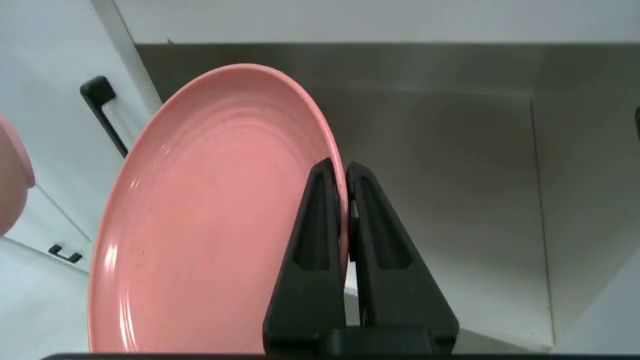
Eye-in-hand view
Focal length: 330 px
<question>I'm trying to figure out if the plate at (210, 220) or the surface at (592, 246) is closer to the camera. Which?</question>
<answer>The plate at (210, 220)</answer>
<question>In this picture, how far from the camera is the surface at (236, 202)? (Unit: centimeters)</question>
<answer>15.8 cm</answer>
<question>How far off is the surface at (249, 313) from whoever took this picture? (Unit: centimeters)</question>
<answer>14.0 cm</answer>
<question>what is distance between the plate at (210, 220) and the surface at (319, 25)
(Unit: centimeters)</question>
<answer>12.9 cm</answer>
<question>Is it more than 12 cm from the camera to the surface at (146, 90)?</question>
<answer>Yes</answer>
